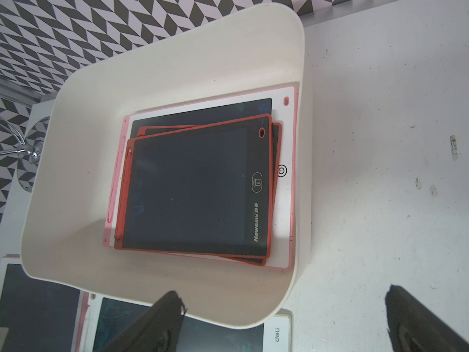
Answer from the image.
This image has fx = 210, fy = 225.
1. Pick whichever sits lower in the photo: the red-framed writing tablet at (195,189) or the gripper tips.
the gripper tips
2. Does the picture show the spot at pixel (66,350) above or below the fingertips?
below
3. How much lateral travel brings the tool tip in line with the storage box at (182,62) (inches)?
left: 4.0
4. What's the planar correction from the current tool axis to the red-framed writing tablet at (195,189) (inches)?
left: 3.2, down: 1.3
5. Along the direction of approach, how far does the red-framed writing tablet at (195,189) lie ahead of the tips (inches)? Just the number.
6.2
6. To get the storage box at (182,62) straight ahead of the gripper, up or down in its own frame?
up
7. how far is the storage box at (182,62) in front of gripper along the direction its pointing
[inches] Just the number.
8.9
